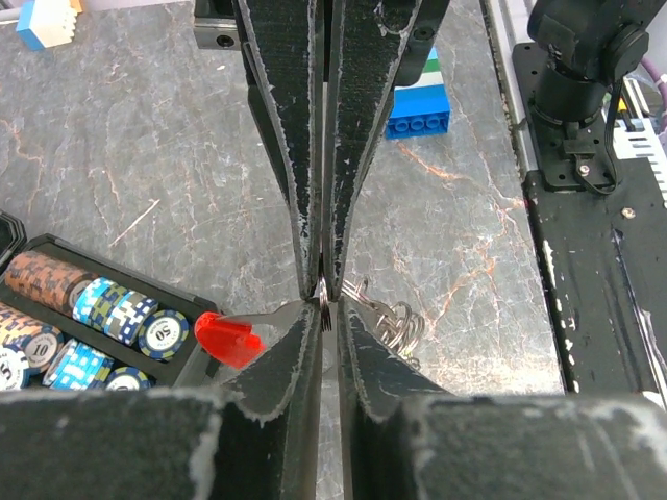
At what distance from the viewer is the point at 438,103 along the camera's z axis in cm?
45.2

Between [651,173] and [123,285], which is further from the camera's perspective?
[651,173]

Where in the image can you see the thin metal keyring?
(323,300)

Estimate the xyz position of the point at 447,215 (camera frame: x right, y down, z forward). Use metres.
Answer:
(0.108, -0.033, 0.426)

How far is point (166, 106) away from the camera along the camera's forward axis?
54.0cm

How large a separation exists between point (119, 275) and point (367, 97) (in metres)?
0.33

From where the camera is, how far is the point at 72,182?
1.645 ft

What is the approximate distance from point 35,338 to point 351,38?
35.8 cm

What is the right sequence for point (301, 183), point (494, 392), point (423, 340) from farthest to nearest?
point (423, 340), point (494, 392), point (301, 183)

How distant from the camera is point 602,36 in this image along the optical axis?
0.34 m

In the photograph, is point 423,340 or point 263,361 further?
point 423,340

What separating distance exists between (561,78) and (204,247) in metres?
0.37

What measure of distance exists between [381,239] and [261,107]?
282 mm

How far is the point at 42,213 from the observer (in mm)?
487

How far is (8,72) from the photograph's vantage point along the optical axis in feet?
2.01

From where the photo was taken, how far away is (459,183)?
0.44m

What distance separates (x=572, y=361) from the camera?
35.1 centimetres

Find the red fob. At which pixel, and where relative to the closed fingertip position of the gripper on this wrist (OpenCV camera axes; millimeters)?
[230, 338], offset (-38, 15, 27)

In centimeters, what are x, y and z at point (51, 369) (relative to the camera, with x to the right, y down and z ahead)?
(-22.1, 9.3, 35.0)
